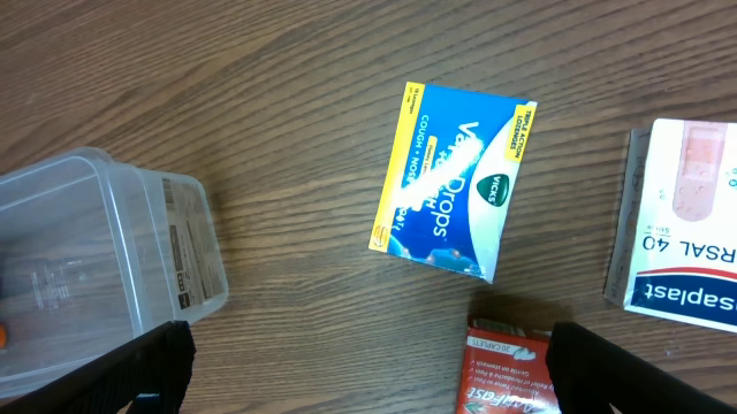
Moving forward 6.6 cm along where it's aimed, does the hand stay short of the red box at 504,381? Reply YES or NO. YES.
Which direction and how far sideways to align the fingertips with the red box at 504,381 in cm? For the red box at 504,381: 8 cm to the right.
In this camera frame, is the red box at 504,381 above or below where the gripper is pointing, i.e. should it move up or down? Should be down.
